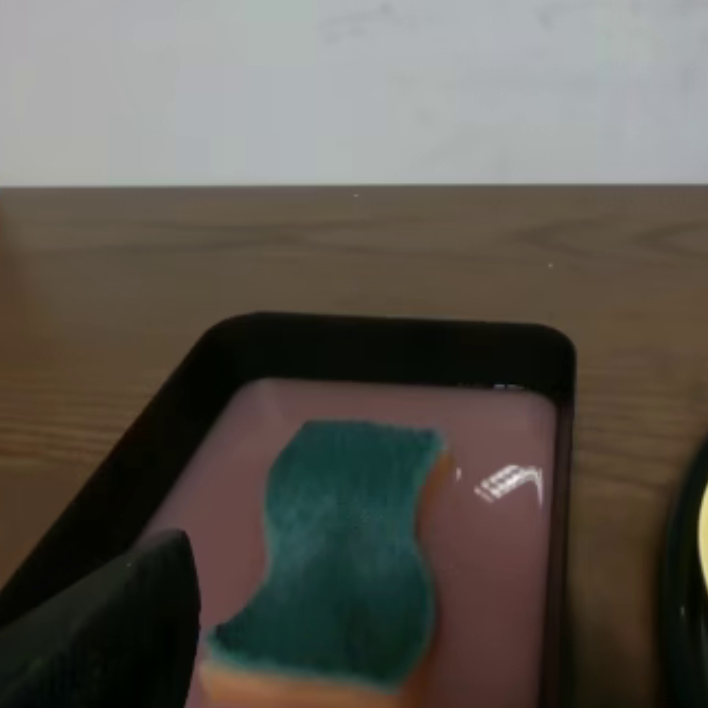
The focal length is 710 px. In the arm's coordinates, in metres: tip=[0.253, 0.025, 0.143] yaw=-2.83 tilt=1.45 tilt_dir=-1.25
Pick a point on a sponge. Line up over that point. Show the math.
Sponge: pixel (322, 645)
Spot straight below the gripper: below the image
Error right in the image: about -0.049 m
Error up in the image: about 0.070 m
Image right, in the arm's axes = (cos(yaw), sin(yaw)) = (cos(-2.83), sin(-2.83)) = (-0.952, -0.307)
Image up, in the arm's axes = (-sin(yaw), cos(yaw)) = (0.307, -0.952)
Move = error right * image right + error up * image up = -0.049 * (-0.952, -0.307) + 0.070 * (0.307, -0.952) = (0.068, -0.052) m
Goal = tip + move = (0.253, 0.025) + (0.068, -0.052) = (0.321, -0.027) m
Length of the move = sqrt(0.068^2 + (-0.052)^2) = 0.086 m
Lined up before the move (within 0.02 m)? 0.086 >= 0.02, so no
